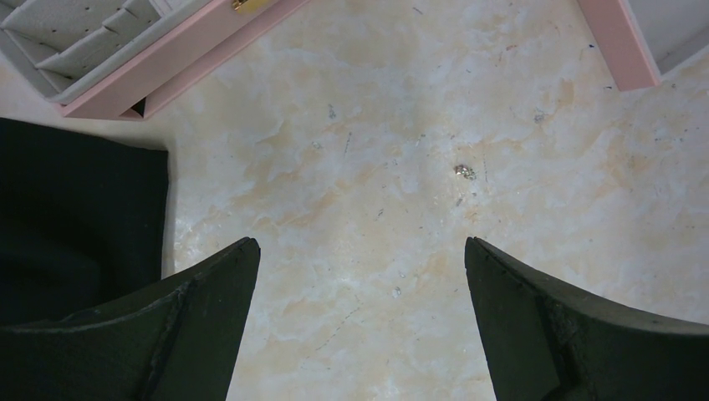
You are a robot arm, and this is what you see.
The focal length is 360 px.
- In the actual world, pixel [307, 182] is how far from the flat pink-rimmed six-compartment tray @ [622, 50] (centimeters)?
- 23.9 cm.
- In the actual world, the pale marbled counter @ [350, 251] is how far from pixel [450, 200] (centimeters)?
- 8.5 cm.
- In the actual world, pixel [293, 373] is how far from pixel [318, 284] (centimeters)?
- 7.9 cm.
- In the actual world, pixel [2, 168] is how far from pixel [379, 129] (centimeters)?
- 24.6 cm.
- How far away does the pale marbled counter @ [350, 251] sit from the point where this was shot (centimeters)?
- 27.4 cm.
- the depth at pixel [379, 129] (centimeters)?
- 25.9 cm.
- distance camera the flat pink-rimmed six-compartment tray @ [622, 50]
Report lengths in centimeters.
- 24.8 cm.
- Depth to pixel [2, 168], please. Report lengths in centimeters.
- 23.0 cm.
